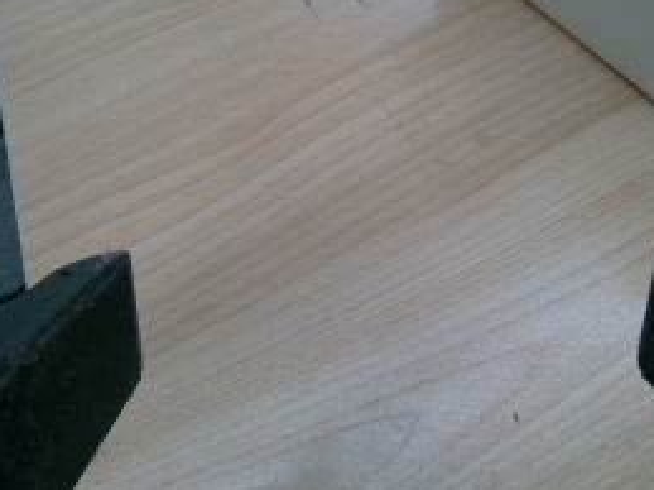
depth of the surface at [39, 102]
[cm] 25.3 cm
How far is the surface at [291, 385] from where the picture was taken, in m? 0.162 m
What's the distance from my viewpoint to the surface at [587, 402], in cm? 14.4 cm
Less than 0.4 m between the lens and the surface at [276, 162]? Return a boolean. true
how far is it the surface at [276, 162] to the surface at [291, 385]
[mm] 86 mm
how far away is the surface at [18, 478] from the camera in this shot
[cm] 6.3 cm
